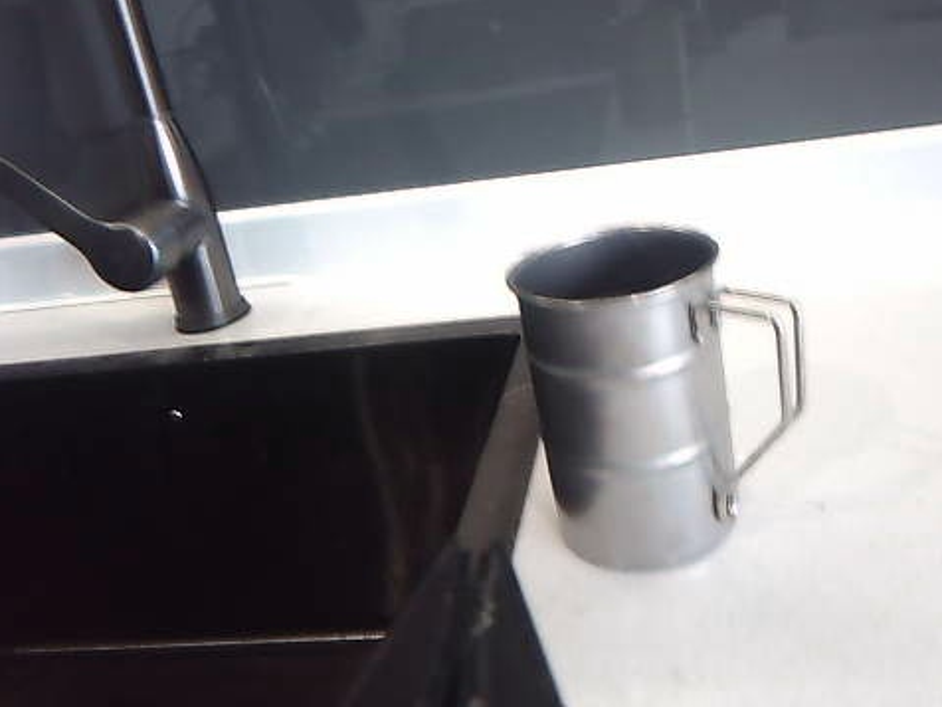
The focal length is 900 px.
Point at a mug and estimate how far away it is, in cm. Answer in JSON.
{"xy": [624, 305], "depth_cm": 27.9}
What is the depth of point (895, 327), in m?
0.46
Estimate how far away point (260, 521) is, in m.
0.56
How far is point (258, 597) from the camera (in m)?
0.58
